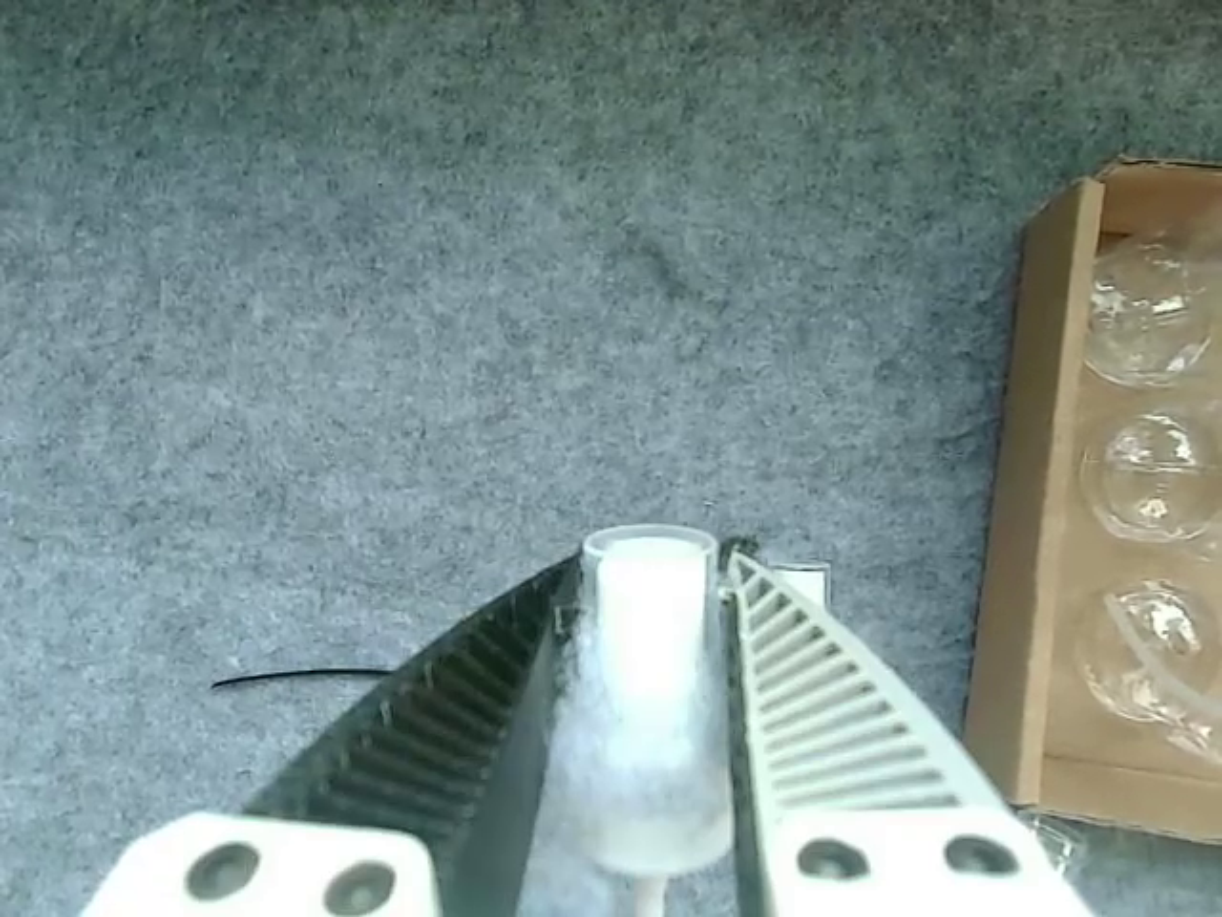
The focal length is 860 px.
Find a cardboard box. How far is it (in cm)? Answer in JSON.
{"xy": [1043, 478], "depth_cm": 20.7}
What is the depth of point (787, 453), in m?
0.249
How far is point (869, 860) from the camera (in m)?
0.075
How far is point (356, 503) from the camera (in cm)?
26.2
